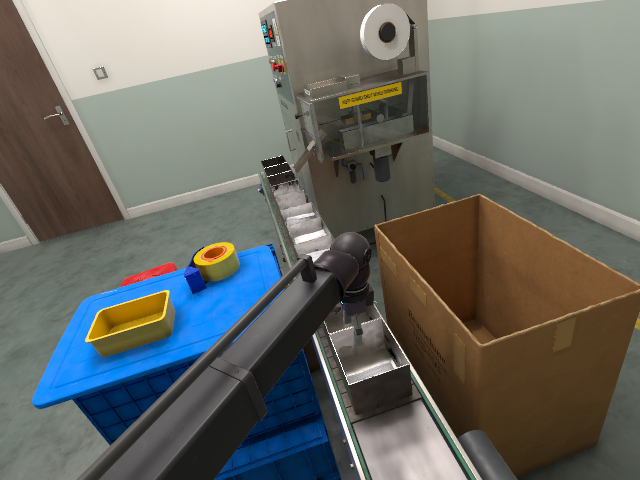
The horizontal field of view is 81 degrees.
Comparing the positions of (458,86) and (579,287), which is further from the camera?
(458,86)

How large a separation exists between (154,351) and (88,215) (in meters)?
3.207

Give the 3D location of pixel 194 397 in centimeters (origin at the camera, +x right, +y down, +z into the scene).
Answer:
(-14.4, 18.0, 42.6)

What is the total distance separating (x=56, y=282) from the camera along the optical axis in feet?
9.006

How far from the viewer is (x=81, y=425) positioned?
1.586m

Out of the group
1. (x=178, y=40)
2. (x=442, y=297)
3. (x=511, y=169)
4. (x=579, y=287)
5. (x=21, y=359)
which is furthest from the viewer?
(x=178, y=40)

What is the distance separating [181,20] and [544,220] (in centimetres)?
304.8

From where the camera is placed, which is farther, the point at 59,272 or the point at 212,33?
the point at 212,33

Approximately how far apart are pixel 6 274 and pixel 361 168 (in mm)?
3010

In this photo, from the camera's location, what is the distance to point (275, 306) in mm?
552

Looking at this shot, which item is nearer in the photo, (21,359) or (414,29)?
(414,29)

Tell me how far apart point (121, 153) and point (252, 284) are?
2921 millimetres

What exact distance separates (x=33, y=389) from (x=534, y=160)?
10.396 feet

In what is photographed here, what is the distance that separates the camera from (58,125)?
10.187ft

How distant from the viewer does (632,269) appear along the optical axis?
1.756 metres

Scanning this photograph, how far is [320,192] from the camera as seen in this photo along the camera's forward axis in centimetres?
215.5

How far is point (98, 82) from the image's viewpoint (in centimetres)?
303.6

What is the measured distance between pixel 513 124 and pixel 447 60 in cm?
91.8

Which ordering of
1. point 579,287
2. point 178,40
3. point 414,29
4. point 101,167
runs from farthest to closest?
point 101,167 > point 178,40 > point 414,29 > point 579,287

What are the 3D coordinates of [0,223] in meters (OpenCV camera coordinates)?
(-2.861, -0.148, 3.335)

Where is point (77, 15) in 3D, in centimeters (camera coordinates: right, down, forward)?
(-183.1, -169.5, 281.2)

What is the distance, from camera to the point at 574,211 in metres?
2.260

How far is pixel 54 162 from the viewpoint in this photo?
10.570 ft
